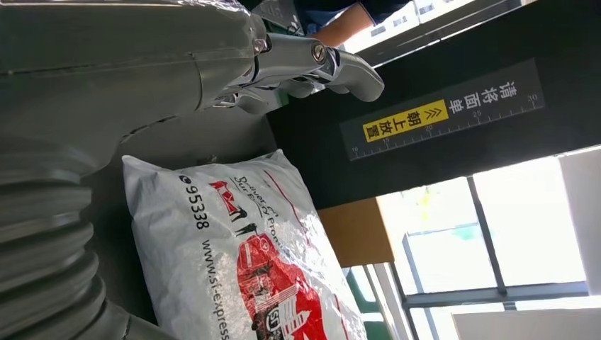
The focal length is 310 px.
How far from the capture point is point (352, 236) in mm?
523

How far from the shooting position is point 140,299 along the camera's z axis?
208 millimetres
